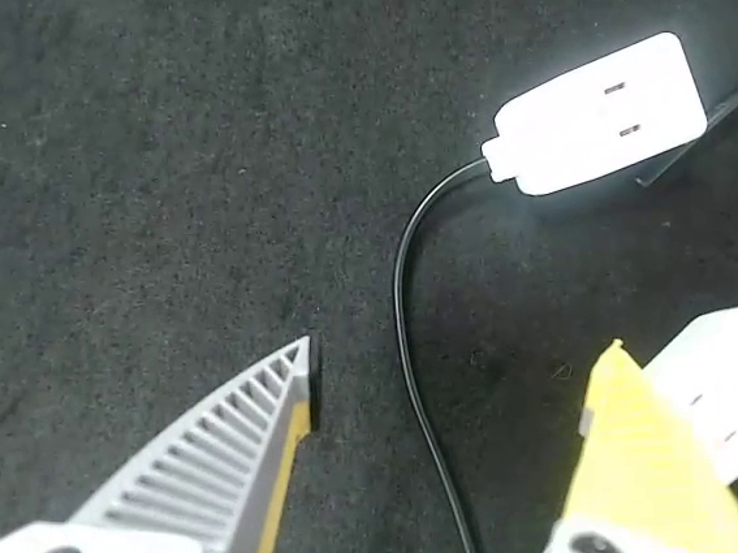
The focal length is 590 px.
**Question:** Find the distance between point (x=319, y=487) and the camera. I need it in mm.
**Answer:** approx. 166 mm

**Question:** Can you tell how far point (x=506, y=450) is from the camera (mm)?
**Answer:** approx. 169 mm

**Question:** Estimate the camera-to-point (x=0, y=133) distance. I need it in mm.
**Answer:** approx. 176 mm

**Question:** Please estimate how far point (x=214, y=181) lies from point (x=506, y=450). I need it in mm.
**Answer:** approx. 115 mm

